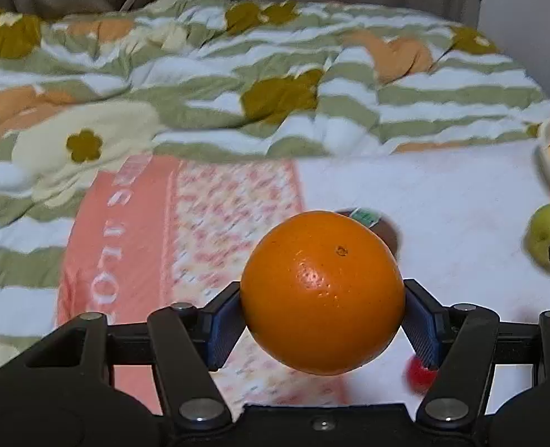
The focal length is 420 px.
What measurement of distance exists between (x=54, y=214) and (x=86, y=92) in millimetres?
321

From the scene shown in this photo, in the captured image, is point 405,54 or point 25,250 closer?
point 25,250

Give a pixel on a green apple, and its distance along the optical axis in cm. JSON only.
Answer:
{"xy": [543, 232], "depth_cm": 28.8}

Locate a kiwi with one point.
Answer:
[390, 232]

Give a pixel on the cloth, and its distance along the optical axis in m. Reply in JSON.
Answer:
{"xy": [465, 209], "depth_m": 0.350}

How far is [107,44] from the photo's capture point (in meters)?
0.89

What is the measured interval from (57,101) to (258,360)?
0.74 metres

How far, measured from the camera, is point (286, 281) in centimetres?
12.3

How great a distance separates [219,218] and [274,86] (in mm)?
521

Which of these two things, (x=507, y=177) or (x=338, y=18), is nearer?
(x=507, y=177)

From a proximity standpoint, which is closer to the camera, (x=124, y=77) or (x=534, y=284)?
(x=534, y=284)

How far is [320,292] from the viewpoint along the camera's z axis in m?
0.12

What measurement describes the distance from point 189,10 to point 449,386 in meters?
1.20

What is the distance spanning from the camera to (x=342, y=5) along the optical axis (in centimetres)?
121.1

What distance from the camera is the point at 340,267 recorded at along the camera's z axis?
122 millimetres

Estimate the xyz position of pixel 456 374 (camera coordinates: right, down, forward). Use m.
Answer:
(0.035, 0.030, 0.073)

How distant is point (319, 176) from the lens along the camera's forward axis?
378mm

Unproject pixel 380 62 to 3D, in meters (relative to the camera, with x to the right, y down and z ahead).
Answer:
(0.234, -0.363, 0.868)

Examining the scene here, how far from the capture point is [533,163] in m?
0.40

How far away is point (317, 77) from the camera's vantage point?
0.83 metres
